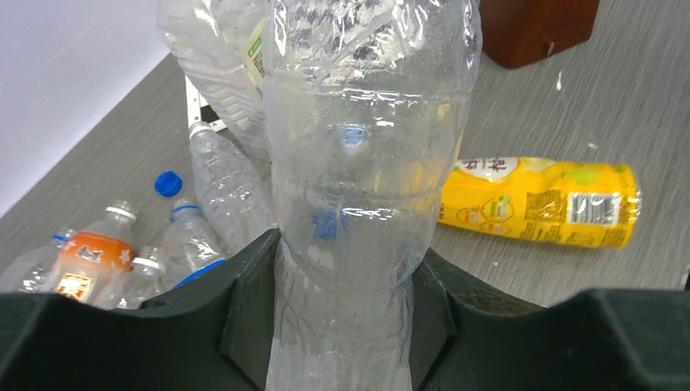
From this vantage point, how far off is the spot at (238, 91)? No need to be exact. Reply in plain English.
About 31 centimeters from the camera.
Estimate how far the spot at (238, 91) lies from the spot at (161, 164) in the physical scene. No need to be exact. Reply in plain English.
About 21 centimeters.
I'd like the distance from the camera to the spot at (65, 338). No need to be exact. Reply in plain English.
4 centimeters from the camera.
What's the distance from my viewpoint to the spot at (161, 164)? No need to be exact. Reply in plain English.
Roughly 46 centimeters.
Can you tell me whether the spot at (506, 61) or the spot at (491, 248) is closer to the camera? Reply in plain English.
The spot at (491, 248) sits closer.
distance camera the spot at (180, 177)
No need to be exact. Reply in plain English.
Roughly 44 centimeters.
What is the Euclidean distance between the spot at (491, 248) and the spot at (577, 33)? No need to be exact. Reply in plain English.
Somewhere around 27 centimeters.
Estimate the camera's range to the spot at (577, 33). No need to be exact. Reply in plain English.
Maybe 39 centimeters.
